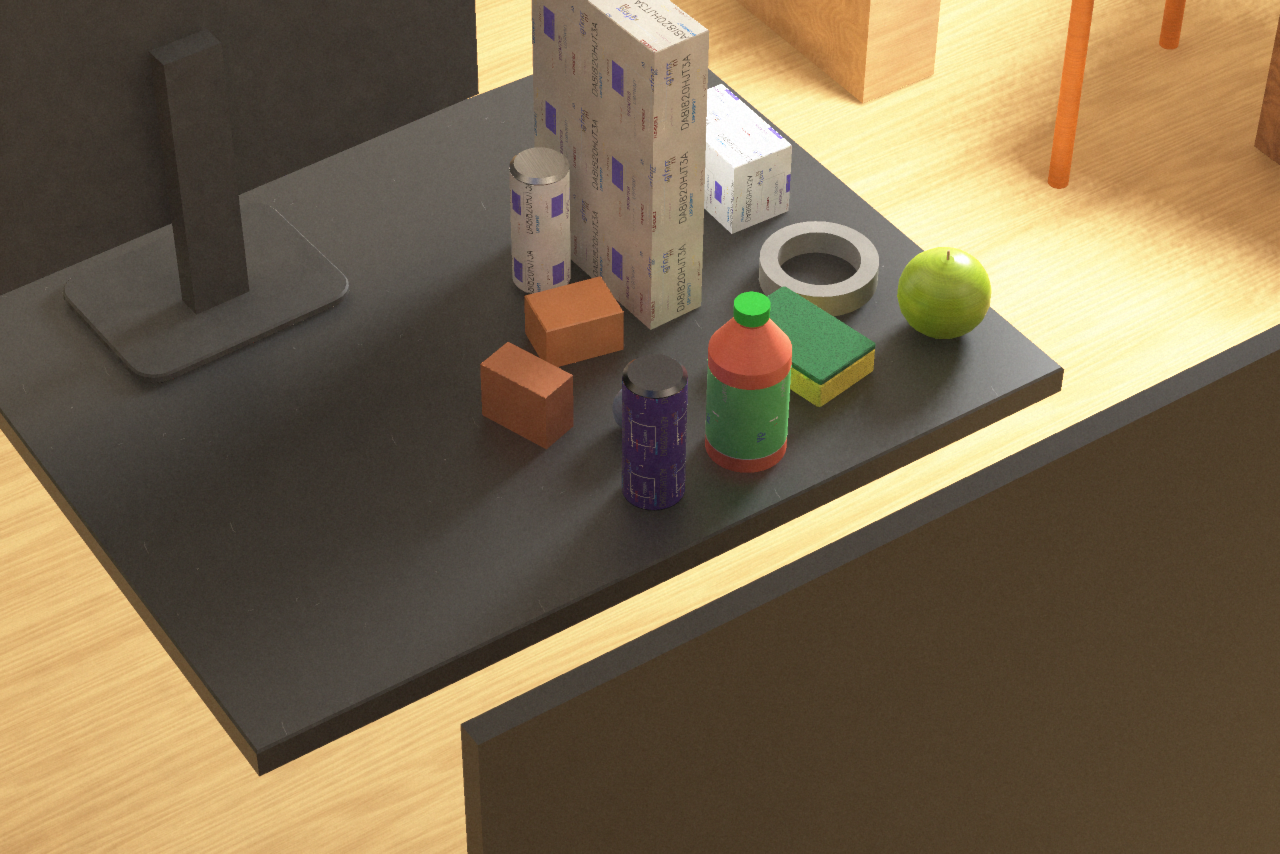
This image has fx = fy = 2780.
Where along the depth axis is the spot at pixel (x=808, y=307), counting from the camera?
The spot at pixel (x=808, y=307) sits about 8.1 feet away.
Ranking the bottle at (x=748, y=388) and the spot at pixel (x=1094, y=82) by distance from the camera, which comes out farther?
The spot at pixel (x=1094, y=82), by depth.
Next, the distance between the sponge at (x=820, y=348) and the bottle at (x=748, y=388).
I'd say 0.5 feet.
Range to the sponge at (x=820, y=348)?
Its depth is about 8.0 feet.
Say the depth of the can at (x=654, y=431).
Approximately 7.4 feet.
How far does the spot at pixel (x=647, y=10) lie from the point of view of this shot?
Its depth is about 7.7 feet.
